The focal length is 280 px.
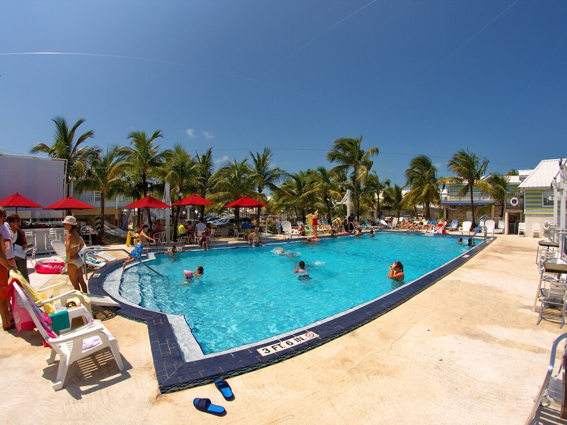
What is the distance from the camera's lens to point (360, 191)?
27.4 m

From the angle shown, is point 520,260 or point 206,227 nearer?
point 520,260

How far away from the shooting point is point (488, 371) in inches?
125

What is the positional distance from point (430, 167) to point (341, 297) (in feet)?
75.8

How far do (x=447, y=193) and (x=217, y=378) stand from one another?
33.3 meters

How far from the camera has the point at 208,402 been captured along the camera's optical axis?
2479mm

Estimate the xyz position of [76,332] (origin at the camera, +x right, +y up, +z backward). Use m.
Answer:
(-2.25, -1.30, -2.99)

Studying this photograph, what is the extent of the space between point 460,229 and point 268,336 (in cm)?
2183

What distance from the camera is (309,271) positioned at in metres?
10.3

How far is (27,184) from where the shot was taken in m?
13.0

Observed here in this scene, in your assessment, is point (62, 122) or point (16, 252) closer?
point (16, 252)

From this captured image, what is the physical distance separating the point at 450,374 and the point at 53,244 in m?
10.0

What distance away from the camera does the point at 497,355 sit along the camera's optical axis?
11.5 ft

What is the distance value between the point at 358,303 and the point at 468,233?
16038 mm

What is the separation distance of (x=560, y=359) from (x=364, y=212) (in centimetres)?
2786

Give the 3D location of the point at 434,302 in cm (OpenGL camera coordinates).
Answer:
(288, -174, -541)

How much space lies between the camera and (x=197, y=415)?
7.94ft

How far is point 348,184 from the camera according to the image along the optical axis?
88.0ft

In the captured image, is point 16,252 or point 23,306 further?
point 16,252

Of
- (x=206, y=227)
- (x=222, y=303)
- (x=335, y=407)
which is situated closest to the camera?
(x=335, y=407)

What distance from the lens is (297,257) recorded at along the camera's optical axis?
41.9 feet

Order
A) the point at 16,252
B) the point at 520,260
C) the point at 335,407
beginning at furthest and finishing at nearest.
the point at 520,260, the point at 16,252, the point at 335,407

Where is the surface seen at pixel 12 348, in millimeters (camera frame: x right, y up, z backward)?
(-3394, -1709, -3433)
